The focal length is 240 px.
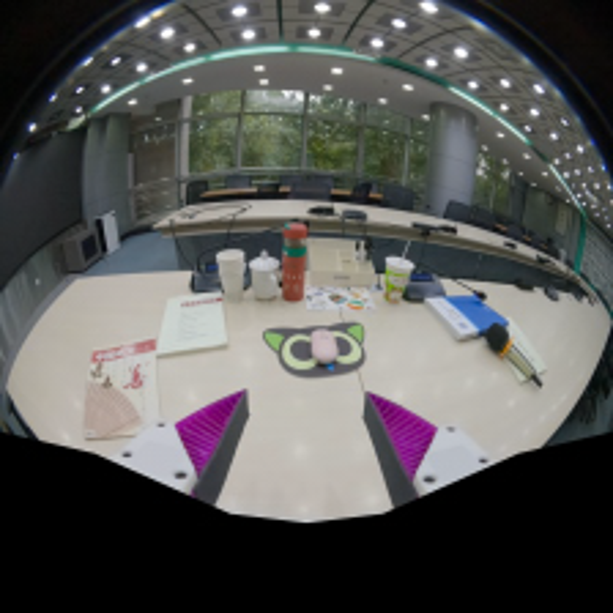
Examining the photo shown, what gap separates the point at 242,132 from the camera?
3890 mm

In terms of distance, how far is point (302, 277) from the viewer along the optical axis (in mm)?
676

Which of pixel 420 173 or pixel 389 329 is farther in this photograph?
pixel 420 173

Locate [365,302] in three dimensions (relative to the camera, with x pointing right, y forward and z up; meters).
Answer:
(0.180, 0.727, 0.010)

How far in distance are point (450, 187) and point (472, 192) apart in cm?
46.0

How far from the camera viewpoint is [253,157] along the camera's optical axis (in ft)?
13.932

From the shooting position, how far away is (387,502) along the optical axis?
249 millimetres

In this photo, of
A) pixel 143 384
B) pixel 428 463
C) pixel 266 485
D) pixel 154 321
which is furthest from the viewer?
pixel 154 321

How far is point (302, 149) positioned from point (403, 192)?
2607mm

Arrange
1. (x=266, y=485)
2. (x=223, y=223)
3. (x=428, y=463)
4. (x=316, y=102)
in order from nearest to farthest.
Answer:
1. (x=428, y=463)
2. (x=266, y=485)
3. (x=223, y=223)
4. (x=316, y=102)

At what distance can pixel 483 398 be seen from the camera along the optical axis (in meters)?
0.408

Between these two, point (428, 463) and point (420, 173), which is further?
point (420, 173)

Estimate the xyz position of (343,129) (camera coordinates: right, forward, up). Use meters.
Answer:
(0.795, 4.130, 3.830)

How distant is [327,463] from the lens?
316 millimetres

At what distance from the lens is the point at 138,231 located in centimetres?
416.5

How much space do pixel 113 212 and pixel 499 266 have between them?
20.317ft

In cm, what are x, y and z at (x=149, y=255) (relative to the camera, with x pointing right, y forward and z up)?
(-231.5, 290.2, 73.2)

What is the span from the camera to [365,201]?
2.960m

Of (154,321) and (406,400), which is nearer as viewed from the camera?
(406,400)

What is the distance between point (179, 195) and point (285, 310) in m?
5.011

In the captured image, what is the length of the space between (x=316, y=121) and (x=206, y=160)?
2470 millimetres

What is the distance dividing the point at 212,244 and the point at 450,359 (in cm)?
197.4

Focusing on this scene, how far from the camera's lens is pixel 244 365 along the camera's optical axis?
0.488 metres
